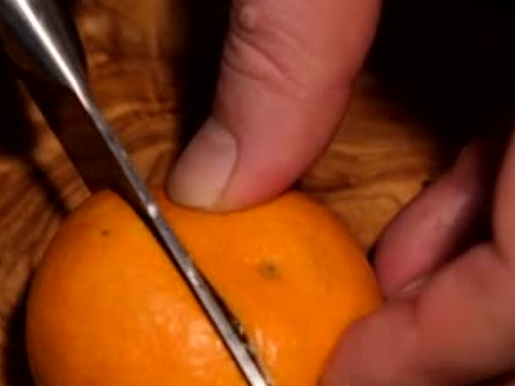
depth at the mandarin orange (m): 0.326
